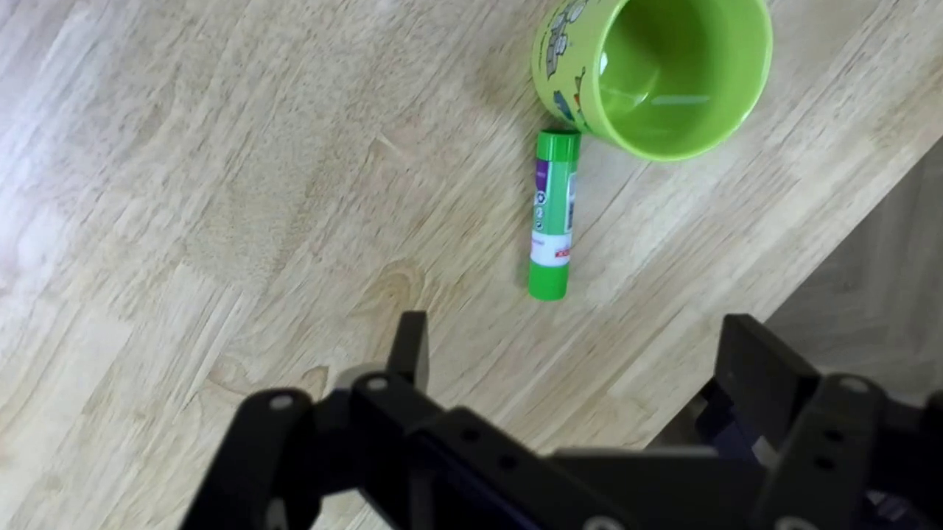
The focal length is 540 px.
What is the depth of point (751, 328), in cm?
14.3
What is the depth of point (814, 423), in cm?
9.5
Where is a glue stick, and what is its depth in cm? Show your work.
Pixel: (552, 214)
Edge pixels: (547, 300), (559, 130)
Apparent size = sqrt((559 - 547)^2 + (300 - 130)^2) = 170 px
Actual size: about 10.8 cm
Depth = focal length * actual size / apparent size = 540 * 10.8 / 170 = 34.3 cm
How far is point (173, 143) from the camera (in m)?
0.297
